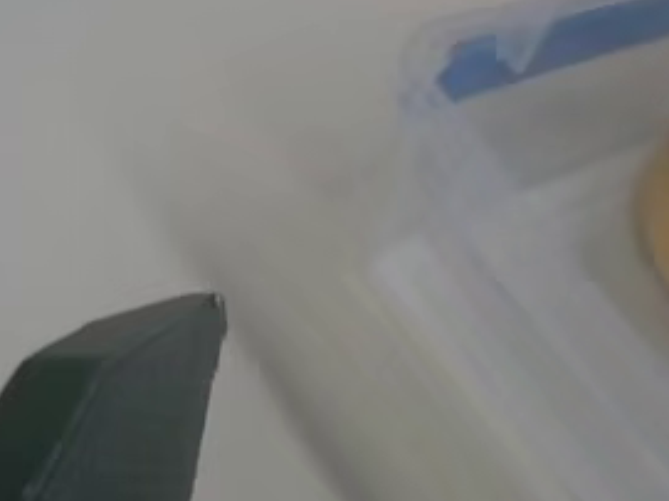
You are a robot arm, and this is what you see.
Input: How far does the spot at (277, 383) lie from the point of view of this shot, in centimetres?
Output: 22.6 cm.
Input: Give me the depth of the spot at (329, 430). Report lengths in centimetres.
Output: 22.1 cm.
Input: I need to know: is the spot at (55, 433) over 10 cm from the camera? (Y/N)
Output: N.
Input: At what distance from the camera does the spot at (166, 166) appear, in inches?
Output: 10.1 in.
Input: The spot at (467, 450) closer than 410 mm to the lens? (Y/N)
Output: Y.
